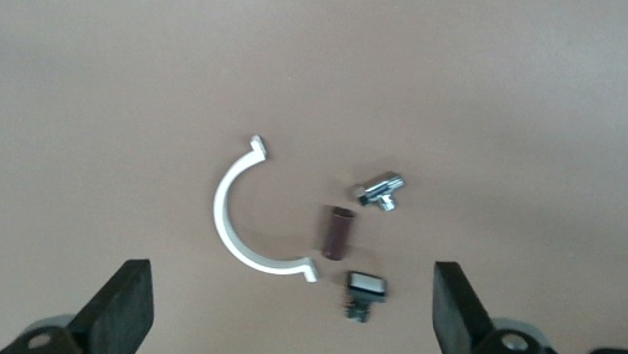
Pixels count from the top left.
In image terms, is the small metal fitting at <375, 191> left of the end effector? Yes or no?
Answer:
no
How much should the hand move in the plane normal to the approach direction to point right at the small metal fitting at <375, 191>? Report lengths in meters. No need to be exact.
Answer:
right: 0.08 / down: 0.08
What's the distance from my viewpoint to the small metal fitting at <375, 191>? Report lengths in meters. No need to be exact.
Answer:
0.60
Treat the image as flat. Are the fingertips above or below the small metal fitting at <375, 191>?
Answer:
below
